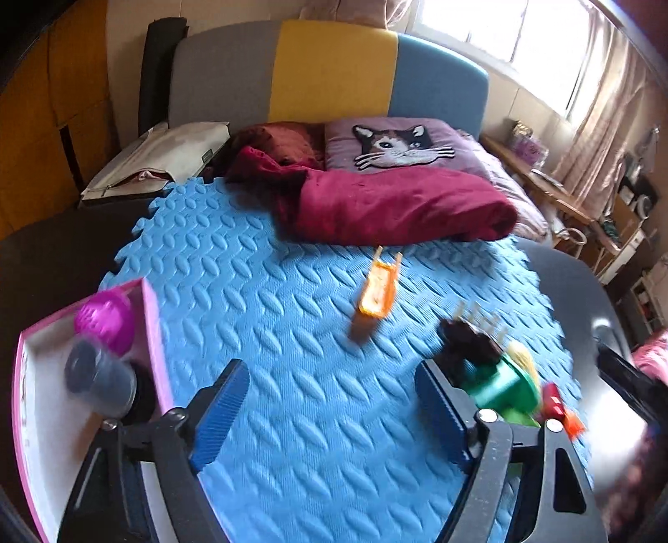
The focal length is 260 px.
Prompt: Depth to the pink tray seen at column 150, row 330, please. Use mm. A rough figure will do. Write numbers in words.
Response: one hundred forty-seven millimetres

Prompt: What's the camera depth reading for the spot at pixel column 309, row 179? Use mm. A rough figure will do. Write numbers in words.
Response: two hundred sixty-six millimetres

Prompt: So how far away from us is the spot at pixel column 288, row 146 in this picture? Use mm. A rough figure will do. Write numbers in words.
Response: four hundred thirty-eight millimetres

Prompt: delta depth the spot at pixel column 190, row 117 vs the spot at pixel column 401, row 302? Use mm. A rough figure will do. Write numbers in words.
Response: three hundred eighty-four millimetres

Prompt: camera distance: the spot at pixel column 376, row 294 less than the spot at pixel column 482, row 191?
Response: yes

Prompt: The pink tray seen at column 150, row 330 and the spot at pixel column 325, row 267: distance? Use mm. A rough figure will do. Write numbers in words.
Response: one hundred sixty-three millimetres

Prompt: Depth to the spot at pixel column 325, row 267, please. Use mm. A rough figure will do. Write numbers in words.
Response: two hundred forty-four millimetres

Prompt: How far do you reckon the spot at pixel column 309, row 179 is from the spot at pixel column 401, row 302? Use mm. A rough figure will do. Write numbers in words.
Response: one hundred sixty-six millimetres

